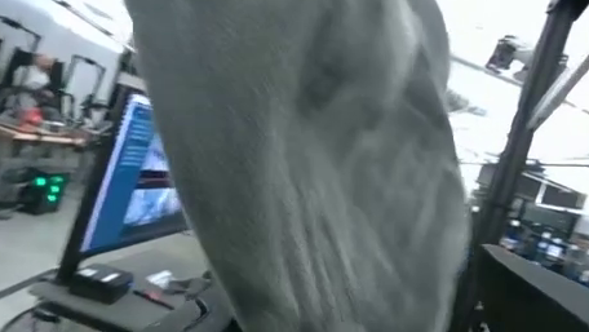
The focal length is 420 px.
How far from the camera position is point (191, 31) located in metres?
0.07

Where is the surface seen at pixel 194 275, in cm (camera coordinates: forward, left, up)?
(143.6, 33.2, -37.1)

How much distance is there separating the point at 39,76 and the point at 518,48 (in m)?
4.63

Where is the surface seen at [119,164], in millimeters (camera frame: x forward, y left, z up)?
(1058, 416, 1)

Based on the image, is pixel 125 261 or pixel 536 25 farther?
pixel 536 25

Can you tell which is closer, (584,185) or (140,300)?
(140,300)

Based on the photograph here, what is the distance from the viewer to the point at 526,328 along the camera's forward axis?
76 millimetres

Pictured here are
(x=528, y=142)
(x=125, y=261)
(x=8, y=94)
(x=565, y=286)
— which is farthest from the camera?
(x=8, y=94)

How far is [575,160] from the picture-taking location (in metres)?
3.97

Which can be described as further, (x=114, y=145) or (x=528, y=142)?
(x=114, y=145)

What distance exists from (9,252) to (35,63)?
2.06 m

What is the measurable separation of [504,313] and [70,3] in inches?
210.06

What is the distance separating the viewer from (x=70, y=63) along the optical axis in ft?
15.61

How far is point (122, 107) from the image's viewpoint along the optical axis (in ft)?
3.33

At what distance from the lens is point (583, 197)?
4291 millimetres

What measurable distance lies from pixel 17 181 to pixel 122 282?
3.89 m

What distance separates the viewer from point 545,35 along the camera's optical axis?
1.985 ft

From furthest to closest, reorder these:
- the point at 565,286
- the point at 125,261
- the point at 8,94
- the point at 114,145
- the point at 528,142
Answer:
the point at 8,94, the point at 125,261, the point at 114,145, the point at 528,142, the point at 565,286

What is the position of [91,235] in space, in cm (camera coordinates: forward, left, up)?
(104.8, 48.1, -16.8)

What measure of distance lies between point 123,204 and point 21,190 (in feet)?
13.04

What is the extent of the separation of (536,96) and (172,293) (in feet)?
3.63

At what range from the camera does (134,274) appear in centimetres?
129.4

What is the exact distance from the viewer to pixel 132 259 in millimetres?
1392
